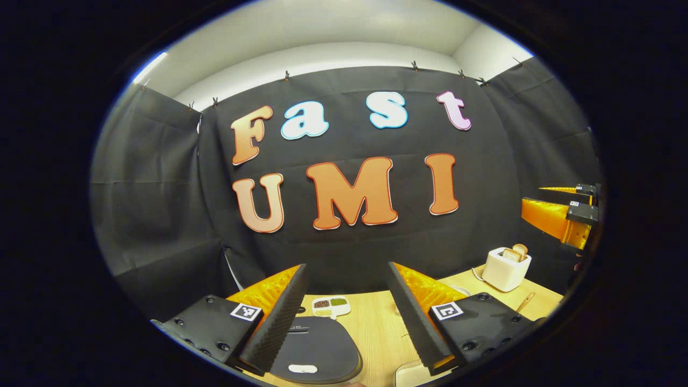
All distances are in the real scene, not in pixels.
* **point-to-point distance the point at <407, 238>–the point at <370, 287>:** 331 millimetres
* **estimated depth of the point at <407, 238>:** 667 millimetres
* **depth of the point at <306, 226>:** 751 millimetres
